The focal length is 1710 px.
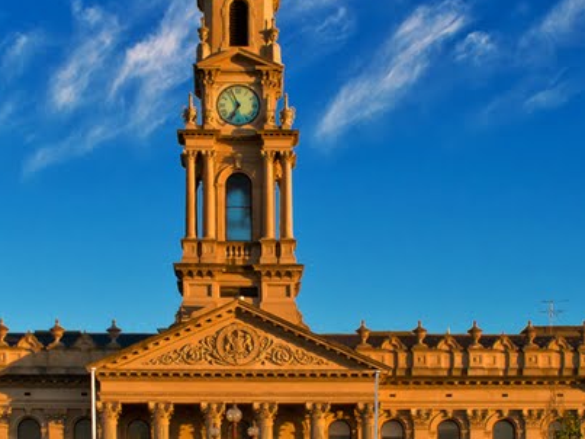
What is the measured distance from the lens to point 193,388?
7836cm

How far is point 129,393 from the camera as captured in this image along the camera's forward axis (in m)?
78.5

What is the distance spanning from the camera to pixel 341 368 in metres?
78.5

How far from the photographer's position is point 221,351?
257 ft

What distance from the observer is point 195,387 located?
3085 inches

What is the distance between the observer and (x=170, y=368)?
78.1 metres

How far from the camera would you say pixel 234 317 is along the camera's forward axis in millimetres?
78393

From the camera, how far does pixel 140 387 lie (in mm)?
78430

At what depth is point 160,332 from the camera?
78495mm
